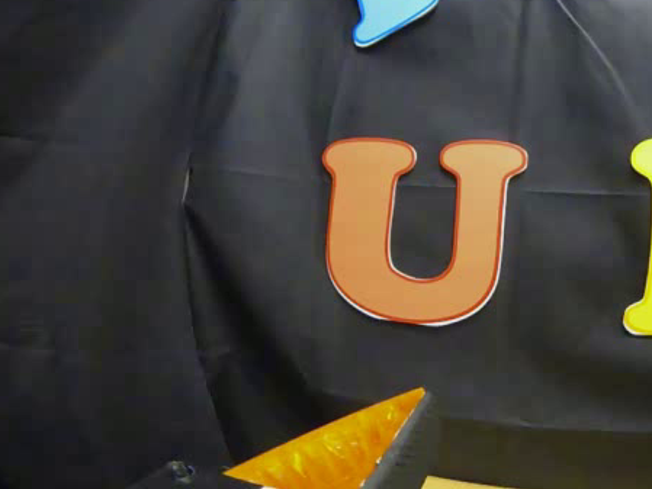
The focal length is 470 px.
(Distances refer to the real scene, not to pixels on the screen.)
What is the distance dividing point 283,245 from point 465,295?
28.7 centimetres

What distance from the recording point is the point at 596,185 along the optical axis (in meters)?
0.47

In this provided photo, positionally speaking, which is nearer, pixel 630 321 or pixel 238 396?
pixel 630 321

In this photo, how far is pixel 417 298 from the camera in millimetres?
594

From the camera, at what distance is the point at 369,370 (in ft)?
2.08

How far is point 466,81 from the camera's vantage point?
0.56 m

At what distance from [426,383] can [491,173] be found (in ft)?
1.07

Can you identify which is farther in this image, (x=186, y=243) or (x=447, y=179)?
(x=186, y=243)

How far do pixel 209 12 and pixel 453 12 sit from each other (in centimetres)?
47.5

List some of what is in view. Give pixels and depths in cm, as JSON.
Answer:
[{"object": "black cloth wall", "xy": [583, 83], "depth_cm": 47.4}]

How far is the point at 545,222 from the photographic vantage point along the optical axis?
50.3cm

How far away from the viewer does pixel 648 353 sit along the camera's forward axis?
0.43 m

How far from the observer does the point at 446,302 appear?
1.878ft

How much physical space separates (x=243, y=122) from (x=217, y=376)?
47.8cm

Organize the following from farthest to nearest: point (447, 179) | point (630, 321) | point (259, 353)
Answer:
point (259, 353), point (447, 179), point (630, 321)

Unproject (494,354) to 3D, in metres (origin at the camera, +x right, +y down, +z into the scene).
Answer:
(0.199, 0.159, 0.538)

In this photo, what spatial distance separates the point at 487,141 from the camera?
54.5cm

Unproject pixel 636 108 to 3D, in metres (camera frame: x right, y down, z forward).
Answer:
(0.354, -0.189, 0.434)
